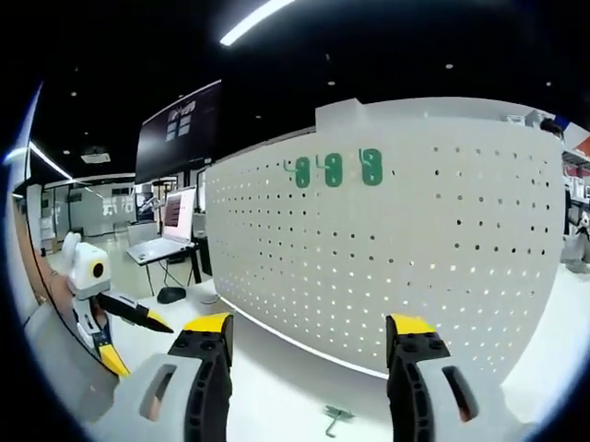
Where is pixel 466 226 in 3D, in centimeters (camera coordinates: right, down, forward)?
(17.0, 0.0, 15.7)

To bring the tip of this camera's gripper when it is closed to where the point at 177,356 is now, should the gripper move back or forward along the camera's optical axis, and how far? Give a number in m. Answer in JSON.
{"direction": "back", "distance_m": 0.080}

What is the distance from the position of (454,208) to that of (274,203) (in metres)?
0.262

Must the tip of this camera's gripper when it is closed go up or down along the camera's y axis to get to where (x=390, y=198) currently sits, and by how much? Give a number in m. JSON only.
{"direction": "up", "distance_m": 0.087}

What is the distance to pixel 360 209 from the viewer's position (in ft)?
0.760

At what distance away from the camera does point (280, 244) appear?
0.323 m

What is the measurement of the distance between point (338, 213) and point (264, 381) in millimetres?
289

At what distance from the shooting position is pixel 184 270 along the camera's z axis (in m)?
2.649

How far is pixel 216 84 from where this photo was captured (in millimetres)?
555

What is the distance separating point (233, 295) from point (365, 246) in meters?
0.371

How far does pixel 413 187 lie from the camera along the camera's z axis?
189 millimetres

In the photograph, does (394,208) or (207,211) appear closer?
(394,208)

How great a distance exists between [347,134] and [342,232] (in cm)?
12.8

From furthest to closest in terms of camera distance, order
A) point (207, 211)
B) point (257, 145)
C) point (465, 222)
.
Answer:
point (257, 145)
point (207, 211)
point (465, 222)

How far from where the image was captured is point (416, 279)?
0.648 ft

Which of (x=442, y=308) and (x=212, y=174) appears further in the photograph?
(x=212, y=174)

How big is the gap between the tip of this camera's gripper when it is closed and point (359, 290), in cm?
13.4

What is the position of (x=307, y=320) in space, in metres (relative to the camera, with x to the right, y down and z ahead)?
(0.002, 0.163, 0.309)

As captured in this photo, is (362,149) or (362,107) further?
(362,107)

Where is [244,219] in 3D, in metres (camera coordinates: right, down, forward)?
(-0.122, -0.013, 0.376)

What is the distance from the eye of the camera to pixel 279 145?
29.8 cm

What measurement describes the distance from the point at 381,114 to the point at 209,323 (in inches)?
120.68

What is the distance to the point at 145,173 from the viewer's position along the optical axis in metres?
0.687

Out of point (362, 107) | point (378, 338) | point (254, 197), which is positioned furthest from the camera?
point (362, 107)

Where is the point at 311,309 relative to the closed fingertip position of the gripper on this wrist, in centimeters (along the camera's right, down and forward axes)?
(-0.3, 8.2, 17.2)

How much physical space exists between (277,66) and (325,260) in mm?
2802

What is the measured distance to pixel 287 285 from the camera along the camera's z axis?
326 mm
